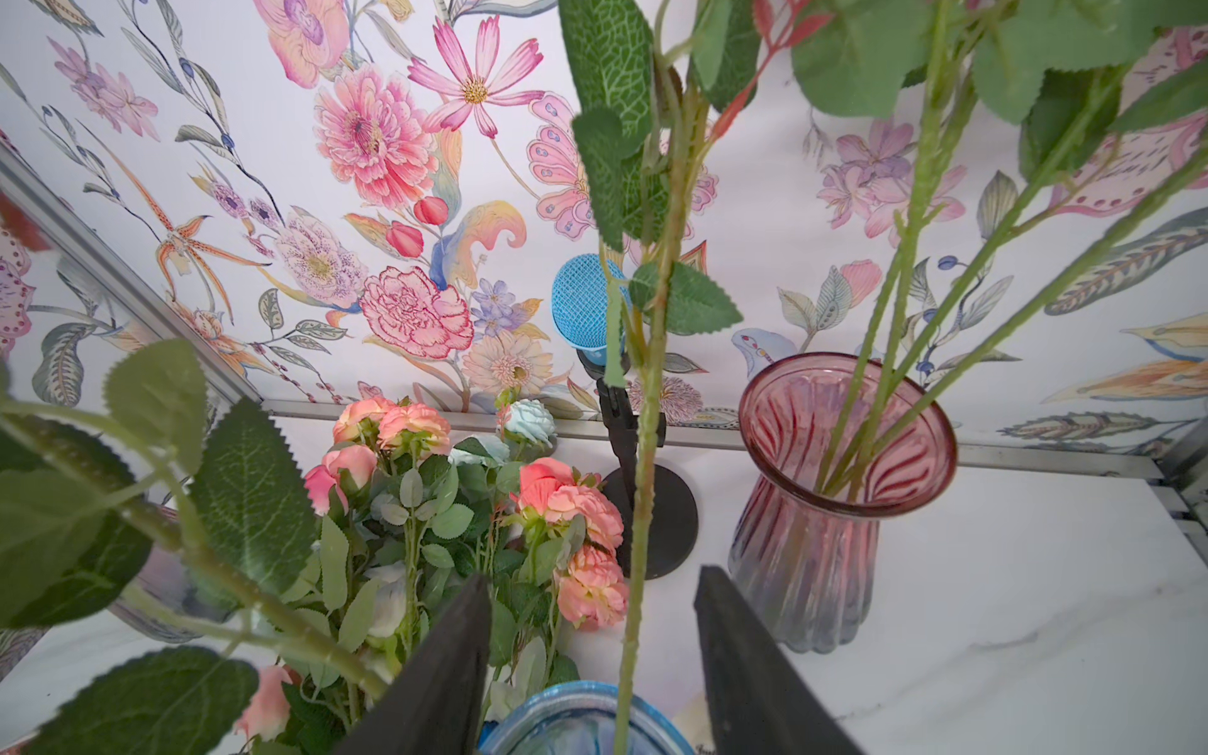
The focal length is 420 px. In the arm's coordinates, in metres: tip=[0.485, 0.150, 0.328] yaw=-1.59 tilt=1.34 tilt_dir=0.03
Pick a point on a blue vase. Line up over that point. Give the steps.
Blue vase: pixel (583, 715)
Going straight down, the gripper lands at: (643, 714)
Offset right in the image ≈ -0.023 m
Offset up in the image ≈ 0.002 m
Image right, in the arm's axes = (cos(yaw), sin(yaw)) = (cos(-1.59), sin(-1.59)) = (-0.019, -1.000)
Image up, in the arm's axes = (-sin(yaw), cos(yaw)) = (1.000, -0.019)
Move = offset right × image right + offset up × image up = -0.023 × (-0.019, -1.000) + 0.002 × (1.000, -0.019) = (0.002, 0.023) m
Target = tip + move = (0.485, 0.150) + (0.002, 0.023) = (0.487, 0.173) m
Distance to move = √(0.002² + 0.023²) = 0.023 m
Already lined up (within 0.02 m)? 0.023 ≥ 0.02, so no
